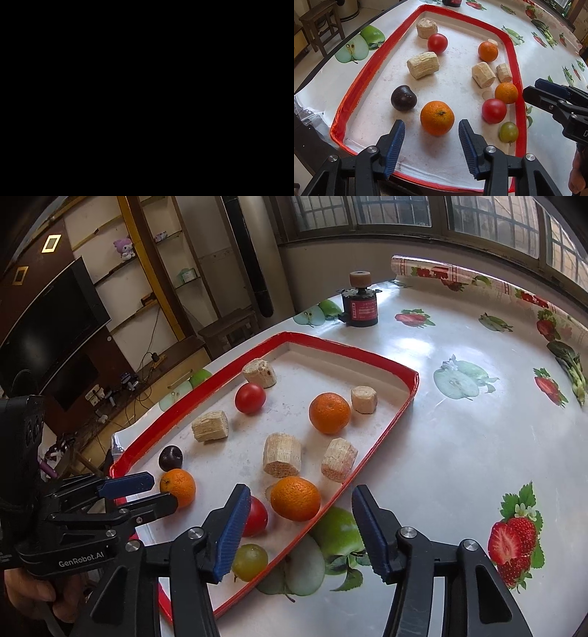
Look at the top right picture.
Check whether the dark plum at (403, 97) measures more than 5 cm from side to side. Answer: nope
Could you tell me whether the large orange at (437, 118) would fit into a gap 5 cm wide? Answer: yep
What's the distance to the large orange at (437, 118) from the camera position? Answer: Estimated at 12.7 cm.
